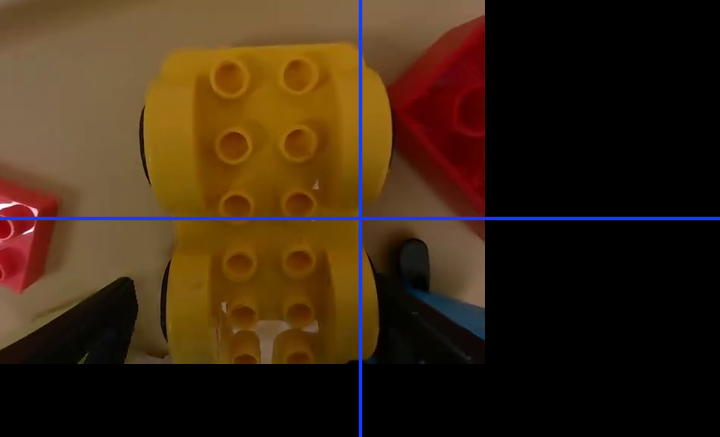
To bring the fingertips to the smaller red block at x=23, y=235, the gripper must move 7.5 cm left, 1.5 cm up and 1.0 cm forward.
